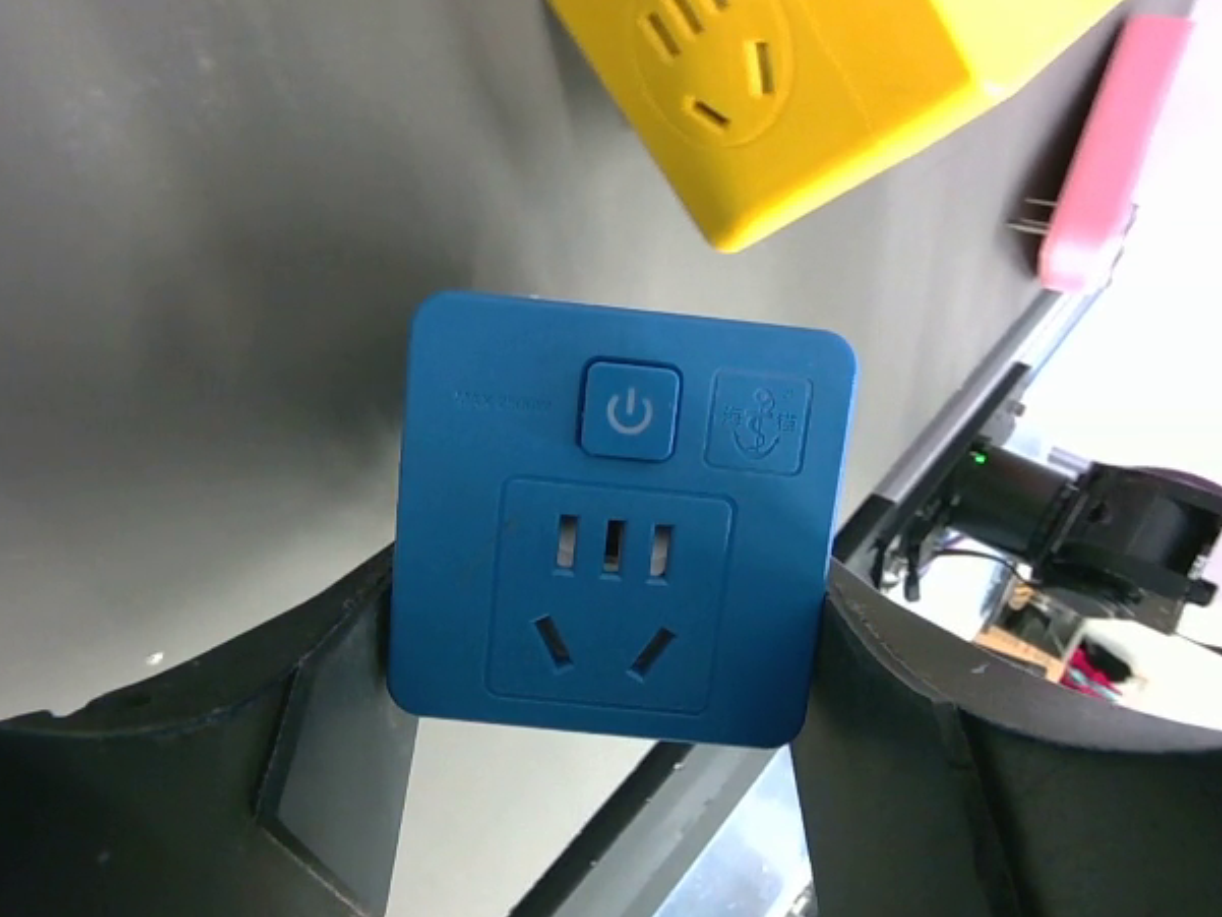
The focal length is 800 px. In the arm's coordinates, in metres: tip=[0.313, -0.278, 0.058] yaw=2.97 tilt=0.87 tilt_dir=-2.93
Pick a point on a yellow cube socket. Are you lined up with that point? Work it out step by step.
Yellow cube socket: at (773, 82)
Spot straight below the gripper: (454, 464)
Gap right in the picture ≈ 0.029 m
Gap up in the picture ≈ 0.079 m
Picture right, in the arm's axes = (cos(yaw), sin(yaw)) = (cos(2.97), sin(2.97)) = (-0.985, 0.171)
Picture up, in the arm's axes = (-sin(yaw), cos(yaw)) = (-0.171, -0.985)
Move = gap right × picture right + gap up × picture up = 0.029 × (-0.985, 0.171) + 0.079 × (-0.171, -0.985) = (-0.042, -0.073) m
New position = tip + move = (0.313, -0.278) + (-0.042, -0.073) = (0.271, -0.351) m
Length of the move = √((-0.042)² + (-0.073)²) = 0.084 m
Lined up (within 0.02 m)? 0.084 ≥ 0.02, so no
